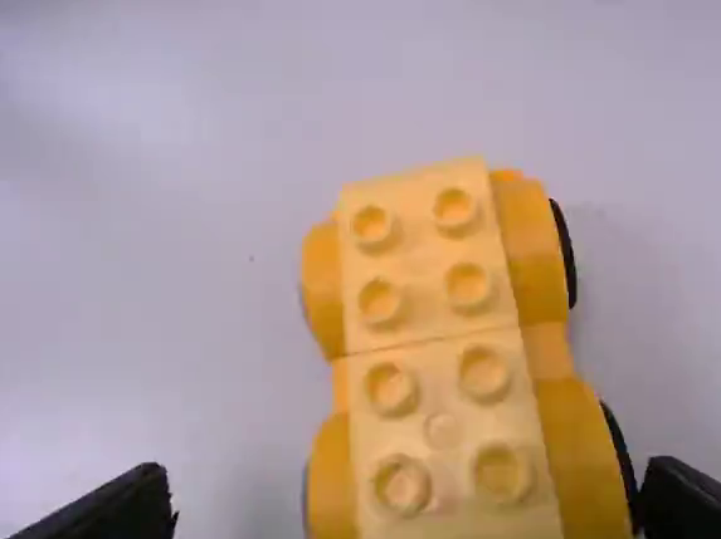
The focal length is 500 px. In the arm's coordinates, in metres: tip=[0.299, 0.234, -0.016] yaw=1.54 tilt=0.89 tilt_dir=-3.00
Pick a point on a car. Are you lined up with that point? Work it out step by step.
Car: at (439, 376)
Spot straight below the gripper: (407, 487)
Gap right in the image ~ 0.009 m
Gap up in the image ~ 0.018 m
Image right, in the arm's axes = (cos(yaw), sin(yaw)) = (cos(1.54), sin(1.54)) = (0.031, 1.000)
Image up, in the arm's axes = (-sin(yaw), cos(yaw)) = (-1.000, 0.031)
Move = gap right * image right + gap up * image up = 0.009 * (0.031, 1.000) + 0.018 * (-1.000, 0.031) = (-0.018, 0.010) m
Target = tip + move = (0.299, 0.234) + (-0.018, 0.010) = (0.281, 0.244) m
Length of the move = sqrt((-0.018)**2 + 0.010**2) = 0.021 m
Lined up (within 0.02 m)? 0.021 >= 0.02, so no
